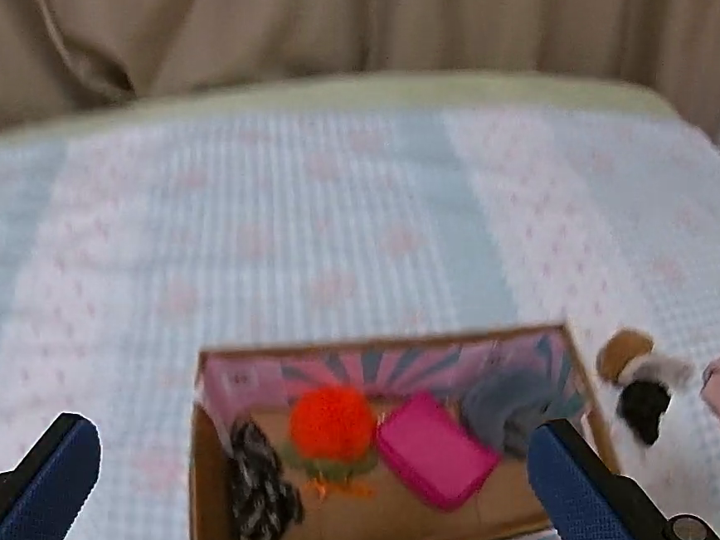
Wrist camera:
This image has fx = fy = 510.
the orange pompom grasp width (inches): 3.0
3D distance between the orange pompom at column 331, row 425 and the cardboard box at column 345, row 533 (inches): 4.0
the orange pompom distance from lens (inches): 17.0
